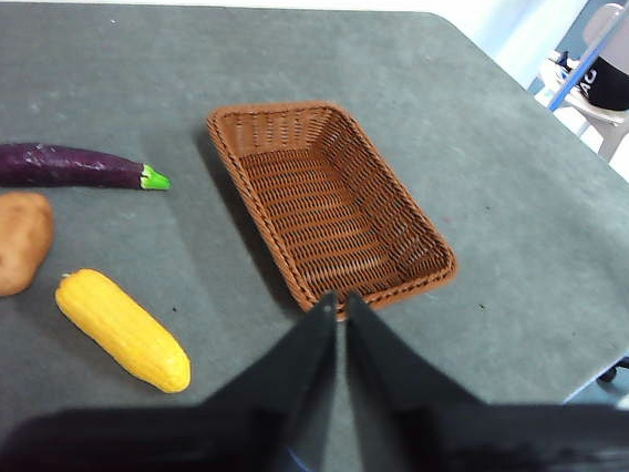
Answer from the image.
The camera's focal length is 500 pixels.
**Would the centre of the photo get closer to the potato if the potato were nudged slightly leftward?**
no

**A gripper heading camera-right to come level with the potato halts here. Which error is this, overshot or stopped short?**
overshot

